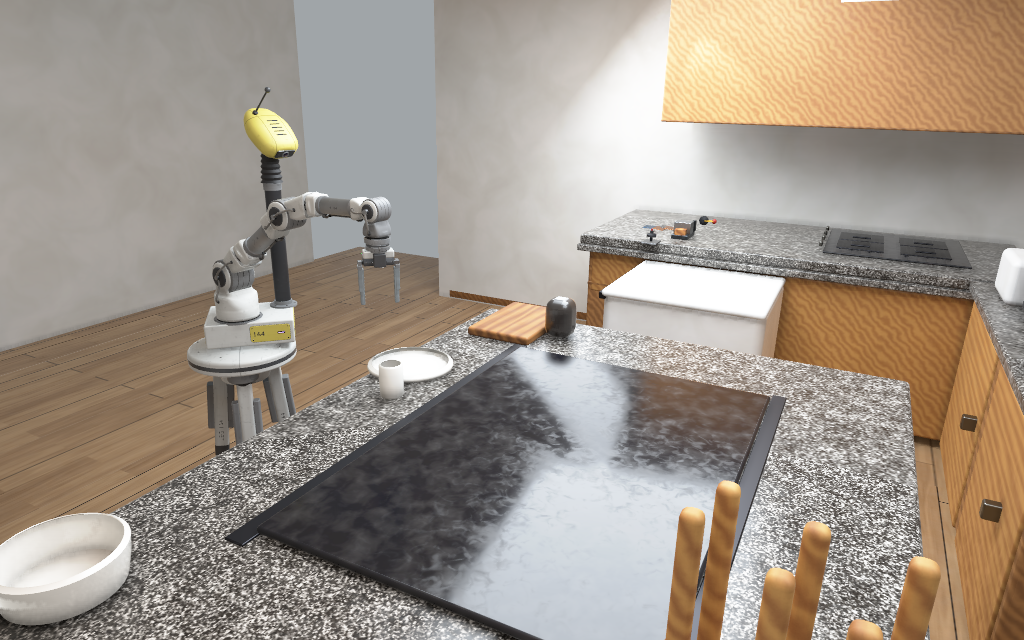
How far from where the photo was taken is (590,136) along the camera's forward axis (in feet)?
16.686

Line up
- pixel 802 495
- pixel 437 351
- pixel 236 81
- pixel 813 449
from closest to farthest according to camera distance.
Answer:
1. pixel 802 495
2. pixel 813 449
3. pixel 437 351
4. pixel 236 81

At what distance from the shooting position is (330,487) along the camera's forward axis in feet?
4.782

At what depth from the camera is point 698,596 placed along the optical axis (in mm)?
1179

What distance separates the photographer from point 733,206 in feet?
15.589

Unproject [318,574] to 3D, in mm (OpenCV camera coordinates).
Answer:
(-347, 456, 1224)

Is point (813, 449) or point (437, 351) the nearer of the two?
point (813, 449)

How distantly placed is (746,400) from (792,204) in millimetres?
3100

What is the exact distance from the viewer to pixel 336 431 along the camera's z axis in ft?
5.682

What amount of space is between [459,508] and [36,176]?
15.778 feet

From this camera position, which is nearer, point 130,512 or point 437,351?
point 130,512

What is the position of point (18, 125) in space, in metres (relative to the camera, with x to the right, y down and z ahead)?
(-3.305, -1.303, 4.575)

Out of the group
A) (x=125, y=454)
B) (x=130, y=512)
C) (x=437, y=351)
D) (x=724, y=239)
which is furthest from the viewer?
(x=724, y=239)

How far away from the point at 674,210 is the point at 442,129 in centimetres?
204.4

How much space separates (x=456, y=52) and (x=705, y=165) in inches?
85.17

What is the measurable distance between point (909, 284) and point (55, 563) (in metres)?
3.606

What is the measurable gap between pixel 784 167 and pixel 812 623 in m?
4.411

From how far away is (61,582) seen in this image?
3.543 ft

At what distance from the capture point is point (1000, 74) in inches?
129.48

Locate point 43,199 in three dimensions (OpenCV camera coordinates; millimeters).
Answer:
(-3284, -845, 4789)

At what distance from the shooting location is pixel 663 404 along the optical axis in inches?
73.67

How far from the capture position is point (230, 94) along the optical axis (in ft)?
19.735

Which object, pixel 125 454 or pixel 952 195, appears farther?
pixel 952 195
